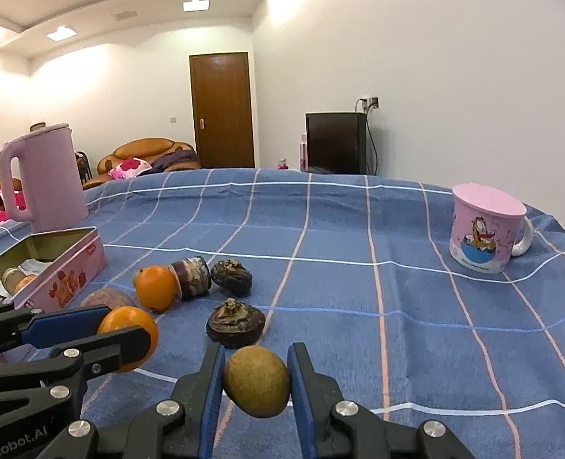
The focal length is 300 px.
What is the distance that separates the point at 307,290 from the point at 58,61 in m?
5.16

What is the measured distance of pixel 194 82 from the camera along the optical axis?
393.9 cm

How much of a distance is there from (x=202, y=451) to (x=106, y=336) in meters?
0.08

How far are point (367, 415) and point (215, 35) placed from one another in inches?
194.37

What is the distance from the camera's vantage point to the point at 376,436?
59 millimetres

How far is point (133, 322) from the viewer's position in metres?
0.14

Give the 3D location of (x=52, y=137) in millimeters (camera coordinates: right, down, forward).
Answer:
(-429, -200, 422)

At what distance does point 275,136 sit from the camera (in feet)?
12.03

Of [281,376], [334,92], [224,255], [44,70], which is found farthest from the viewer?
[44,70]

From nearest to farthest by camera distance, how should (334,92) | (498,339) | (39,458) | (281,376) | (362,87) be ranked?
1. (39,458)
2. (281,376)
3. (498,339)
4. (362,87)
5. (334,92)

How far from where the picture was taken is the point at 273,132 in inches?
145.29

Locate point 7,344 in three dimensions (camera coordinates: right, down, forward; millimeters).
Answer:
(-142, 53, 93)

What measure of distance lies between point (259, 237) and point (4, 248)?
20.41 inches

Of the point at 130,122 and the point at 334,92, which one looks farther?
the point at 130,122

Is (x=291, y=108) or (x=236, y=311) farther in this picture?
(x=291, y=108)

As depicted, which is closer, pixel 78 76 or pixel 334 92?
pixel 334 92

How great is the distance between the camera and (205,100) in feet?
13.39

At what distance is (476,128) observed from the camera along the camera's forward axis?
942 millimetres

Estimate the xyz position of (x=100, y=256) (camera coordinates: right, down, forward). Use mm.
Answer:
(-217, 27, 305)

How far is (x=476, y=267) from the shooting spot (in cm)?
29.4

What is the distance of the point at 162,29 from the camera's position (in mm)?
3478

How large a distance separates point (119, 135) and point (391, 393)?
464.4cm

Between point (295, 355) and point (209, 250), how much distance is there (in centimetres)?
26.0
